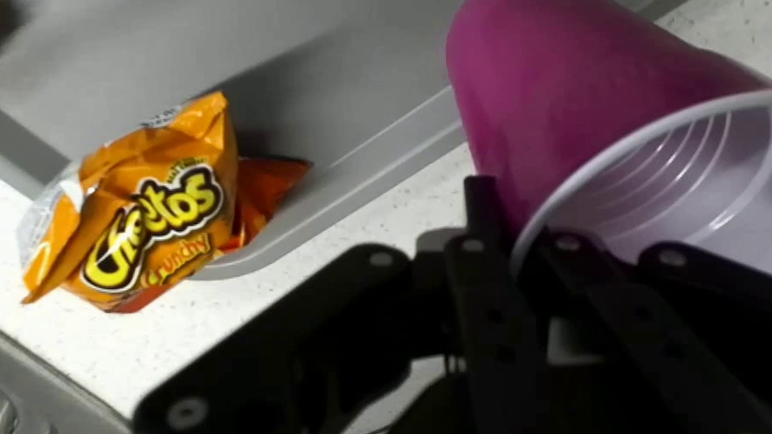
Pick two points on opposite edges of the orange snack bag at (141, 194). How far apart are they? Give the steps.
True span: about 5.8 cm
Endpoints: (111, 143), (190, 275)
Apparent span = sqrt((190 - 111)^2 + (275 - 143)^2) = 154 px
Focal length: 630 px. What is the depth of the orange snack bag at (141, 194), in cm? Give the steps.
Distance from the camera = focal length * true span / apparent span = 630 * 5.8 / 154 = 23.7 cm
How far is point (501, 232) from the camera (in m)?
0.14
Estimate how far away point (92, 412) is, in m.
0.40
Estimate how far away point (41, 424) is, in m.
0.41
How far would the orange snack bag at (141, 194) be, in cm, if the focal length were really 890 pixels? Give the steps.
Distance from the camera = focal length * true span / apparent span = 890 * 5.8 / 154 = 33.5 cm
